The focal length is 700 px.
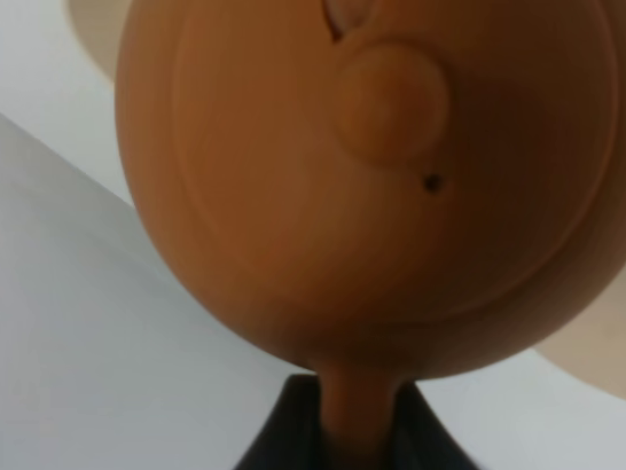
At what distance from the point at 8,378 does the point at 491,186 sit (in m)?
0.40

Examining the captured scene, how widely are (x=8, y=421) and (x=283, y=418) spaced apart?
373 millimetres

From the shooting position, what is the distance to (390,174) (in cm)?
8.5

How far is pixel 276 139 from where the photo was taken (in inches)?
3.48

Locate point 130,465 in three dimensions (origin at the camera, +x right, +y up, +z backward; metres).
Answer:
(-0.109, -0.138, -0.425)

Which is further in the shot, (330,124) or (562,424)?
(562,424)

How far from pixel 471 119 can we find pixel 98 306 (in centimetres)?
39.1

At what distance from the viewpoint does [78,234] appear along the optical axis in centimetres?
45.0

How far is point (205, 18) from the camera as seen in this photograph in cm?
9.0

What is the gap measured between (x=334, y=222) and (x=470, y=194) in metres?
0.02

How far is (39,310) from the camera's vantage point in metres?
0.44

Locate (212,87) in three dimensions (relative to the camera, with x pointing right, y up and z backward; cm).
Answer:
(-1.3, 1.9, -9.0)

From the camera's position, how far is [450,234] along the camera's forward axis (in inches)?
3.43

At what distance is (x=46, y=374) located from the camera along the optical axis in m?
0.43

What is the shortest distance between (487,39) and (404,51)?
0.033 ft

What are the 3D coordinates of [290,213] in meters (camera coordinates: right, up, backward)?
(-0.003, 0.003, -0.089)

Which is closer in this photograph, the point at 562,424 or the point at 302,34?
the point at 302,34

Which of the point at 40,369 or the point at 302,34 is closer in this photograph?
the point at 302,34

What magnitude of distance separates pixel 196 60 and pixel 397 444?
0.06m

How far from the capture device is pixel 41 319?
1.432ft

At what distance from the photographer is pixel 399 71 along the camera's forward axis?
8.2 centimetres
